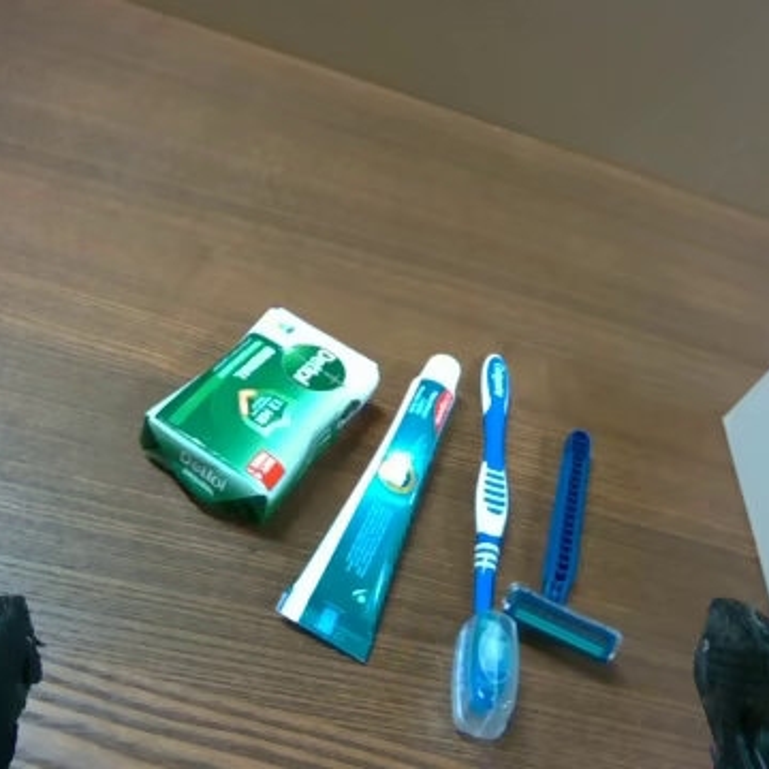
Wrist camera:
If a pointer landed on the blue toothbrush at <488, 639> when it was meant for the toothpaste tube at <332, 605>, which direction would correct it, left or right?
Answer:
left
Turn this picture upside down. Is the blue toothbrush at <488, 639> then on the left or right of the toothpaste tube at <332, 605>?
Answer:
left
